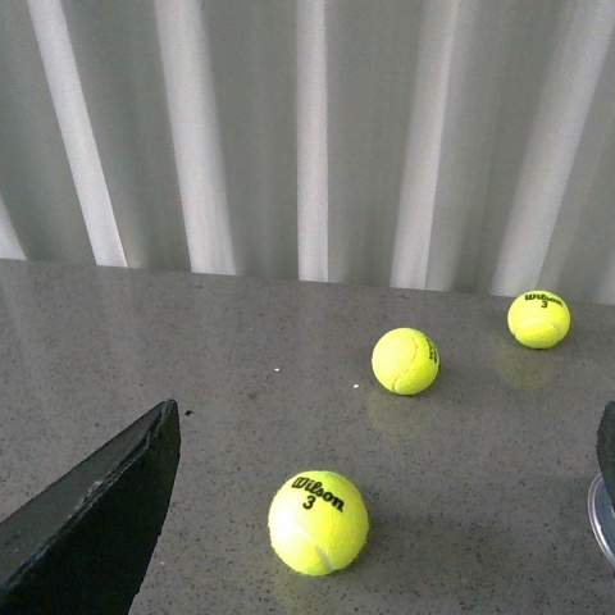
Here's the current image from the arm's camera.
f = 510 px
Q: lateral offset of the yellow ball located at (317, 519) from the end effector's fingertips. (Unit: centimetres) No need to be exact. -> I'd say 2 centimetres left.
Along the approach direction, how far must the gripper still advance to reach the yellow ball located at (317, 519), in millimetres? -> Roughly 137 millimetres ahead of the tips.
